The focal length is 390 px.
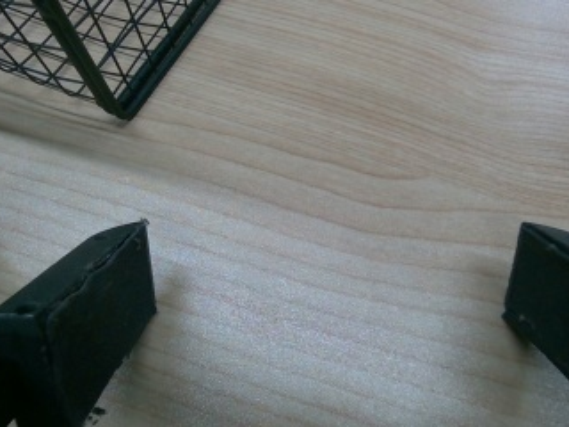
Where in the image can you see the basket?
[98, 45]

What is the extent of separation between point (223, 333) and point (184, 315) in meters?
0.011

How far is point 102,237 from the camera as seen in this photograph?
3.01 inches

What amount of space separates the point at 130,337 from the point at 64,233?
0.048m

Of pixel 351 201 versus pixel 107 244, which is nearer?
pixel 107 244

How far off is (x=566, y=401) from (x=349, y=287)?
0.055 meters

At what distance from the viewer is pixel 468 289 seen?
3.84 inches

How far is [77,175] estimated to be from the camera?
4.62 inches

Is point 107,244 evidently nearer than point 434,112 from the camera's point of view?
Yes

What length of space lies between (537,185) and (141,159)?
0.389 ft

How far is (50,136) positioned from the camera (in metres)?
0.124

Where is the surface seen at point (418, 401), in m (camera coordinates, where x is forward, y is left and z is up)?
(0.086, -0.030, -0.043)

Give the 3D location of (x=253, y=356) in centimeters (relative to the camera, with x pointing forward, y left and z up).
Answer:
(9.2, 0.7, -3.4)

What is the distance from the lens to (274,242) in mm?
105

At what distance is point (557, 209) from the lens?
0.107 meters

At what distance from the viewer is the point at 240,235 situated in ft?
0.349

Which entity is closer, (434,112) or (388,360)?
(388,360)

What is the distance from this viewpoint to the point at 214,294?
0.099 m
